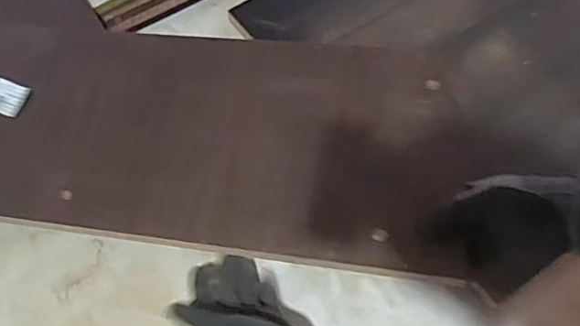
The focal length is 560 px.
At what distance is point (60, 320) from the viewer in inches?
25.62

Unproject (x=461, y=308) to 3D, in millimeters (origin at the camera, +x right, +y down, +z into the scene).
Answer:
(194, 165, 670)

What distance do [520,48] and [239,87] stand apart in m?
0.432

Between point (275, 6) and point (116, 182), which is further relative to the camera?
point (275, 6)

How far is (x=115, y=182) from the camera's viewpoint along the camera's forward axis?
57.7cm

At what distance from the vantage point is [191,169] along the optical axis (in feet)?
1.901

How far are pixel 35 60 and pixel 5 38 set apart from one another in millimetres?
68

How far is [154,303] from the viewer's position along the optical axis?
66.8 centimetres

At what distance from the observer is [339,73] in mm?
616

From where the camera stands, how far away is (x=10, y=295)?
2.141 ft

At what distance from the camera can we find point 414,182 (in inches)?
21.83

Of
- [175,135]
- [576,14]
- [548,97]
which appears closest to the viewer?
[175,135]

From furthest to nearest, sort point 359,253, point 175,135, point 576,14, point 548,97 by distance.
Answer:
1. point 576,14
2. point 548,97
3. point 175,135
4. point 359,253

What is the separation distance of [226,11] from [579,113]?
51.7 centimetres

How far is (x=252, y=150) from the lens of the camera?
585 mm

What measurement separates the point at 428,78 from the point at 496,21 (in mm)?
293

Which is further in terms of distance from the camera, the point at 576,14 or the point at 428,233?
the point at 576,14

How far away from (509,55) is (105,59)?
54.7 cm

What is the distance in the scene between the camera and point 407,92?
0.615 m

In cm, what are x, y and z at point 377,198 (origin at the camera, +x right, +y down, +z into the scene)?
(8.2, 3.3, 54.9)

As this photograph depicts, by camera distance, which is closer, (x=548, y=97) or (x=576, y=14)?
(x=548, y=97)

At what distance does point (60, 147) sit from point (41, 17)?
0.200m

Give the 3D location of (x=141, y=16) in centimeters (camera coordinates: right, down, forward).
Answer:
(-22.8, -22.3, 83.6)
